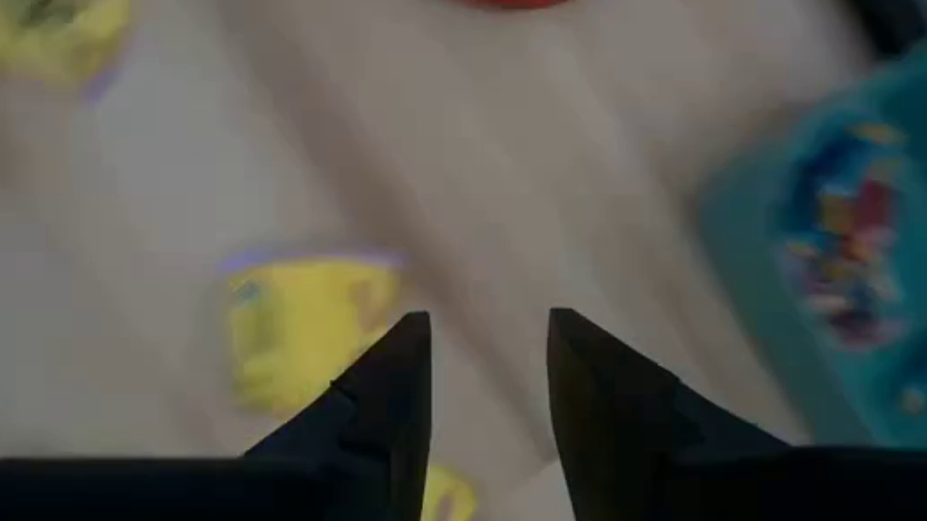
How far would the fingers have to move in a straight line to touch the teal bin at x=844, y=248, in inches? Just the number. 10.3
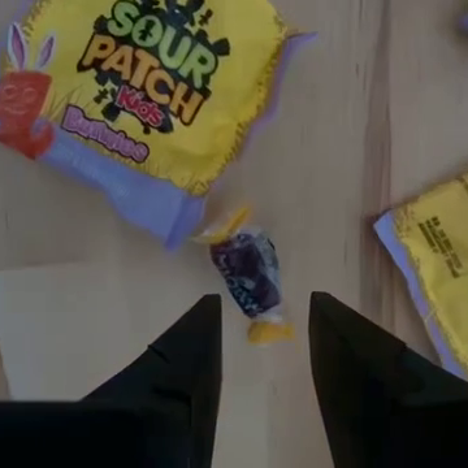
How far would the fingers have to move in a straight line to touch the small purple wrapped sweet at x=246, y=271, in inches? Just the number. 1.0
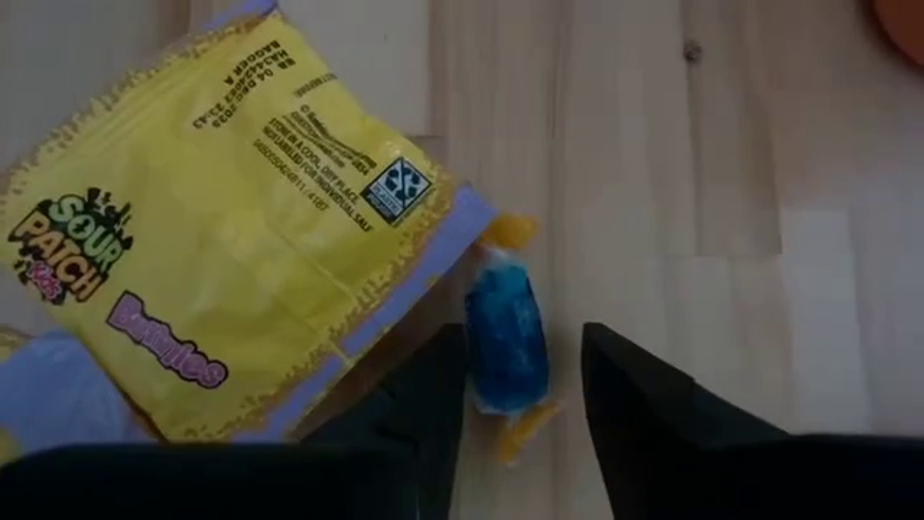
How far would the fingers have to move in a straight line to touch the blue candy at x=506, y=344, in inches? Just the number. 0.2
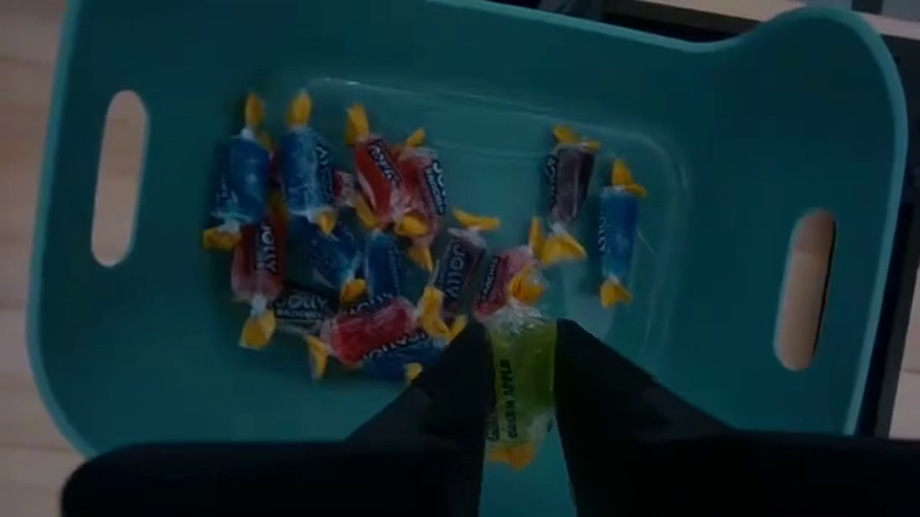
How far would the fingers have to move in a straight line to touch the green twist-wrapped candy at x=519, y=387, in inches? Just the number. 0.6
